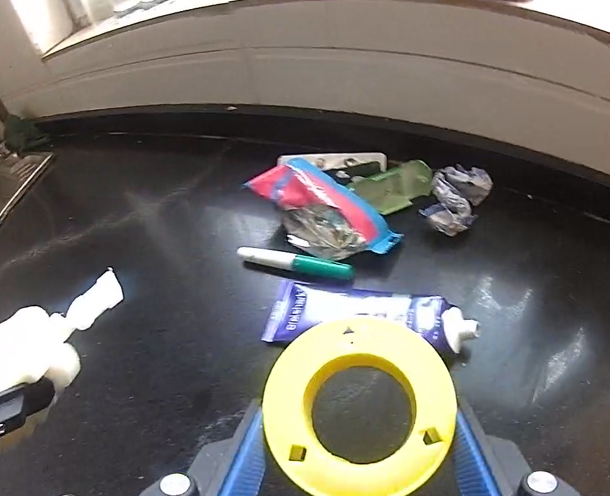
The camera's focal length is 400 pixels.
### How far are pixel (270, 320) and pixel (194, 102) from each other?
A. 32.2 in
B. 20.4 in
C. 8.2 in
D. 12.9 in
D. 12.9 in

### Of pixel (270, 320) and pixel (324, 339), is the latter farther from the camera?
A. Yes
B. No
B. No

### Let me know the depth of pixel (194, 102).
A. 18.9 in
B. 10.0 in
A. 18.9 in

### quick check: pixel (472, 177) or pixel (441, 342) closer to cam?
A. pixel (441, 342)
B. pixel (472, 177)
A. pixel (441, 342)

